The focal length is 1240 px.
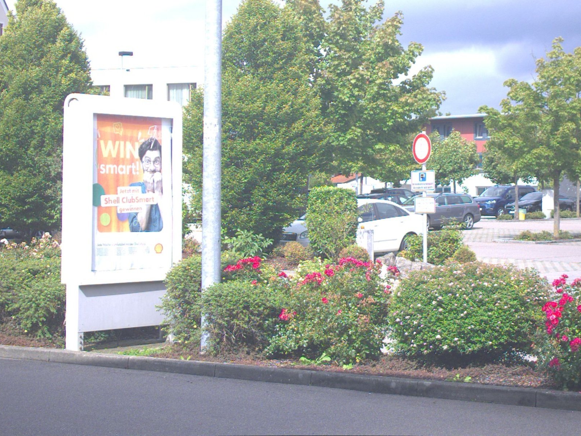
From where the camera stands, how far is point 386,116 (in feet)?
102

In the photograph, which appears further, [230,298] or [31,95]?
[31,95]

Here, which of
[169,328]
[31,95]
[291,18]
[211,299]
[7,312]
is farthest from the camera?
[31,95]

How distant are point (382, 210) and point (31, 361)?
1351cm

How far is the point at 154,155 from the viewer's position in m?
13.6

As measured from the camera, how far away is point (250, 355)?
1162 cm

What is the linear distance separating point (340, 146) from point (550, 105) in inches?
423

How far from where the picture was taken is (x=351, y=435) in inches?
329

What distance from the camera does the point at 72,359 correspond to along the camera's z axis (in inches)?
471

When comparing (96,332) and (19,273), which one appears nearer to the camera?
(96,332)

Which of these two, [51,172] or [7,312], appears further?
[51,172]

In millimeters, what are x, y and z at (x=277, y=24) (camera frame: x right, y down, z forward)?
(-284, -4199, 27148)

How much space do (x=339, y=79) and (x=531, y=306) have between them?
19.2 meters

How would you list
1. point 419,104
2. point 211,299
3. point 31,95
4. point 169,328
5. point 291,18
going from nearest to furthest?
point 211,299 < point 169,328 < point 291,18 < point 419,104 < point 31,95

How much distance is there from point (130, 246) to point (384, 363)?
376cm

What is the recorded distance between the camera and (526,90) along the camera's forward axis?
4022cm

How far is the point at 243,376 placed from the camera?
1082 cm

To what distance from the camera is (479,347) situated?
10.2 m

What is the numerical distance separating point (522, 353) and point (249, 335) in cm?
262

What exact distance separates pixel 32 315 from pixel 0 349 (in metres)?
1.17

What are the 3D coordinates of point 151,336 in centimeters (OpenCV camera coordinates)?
(-163, 138, 1460)

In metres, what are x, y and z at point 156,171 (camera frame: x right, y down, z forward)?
(-1.46, -0.50, 13.65)

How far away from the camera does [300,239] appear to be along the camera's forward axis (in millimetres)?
28618
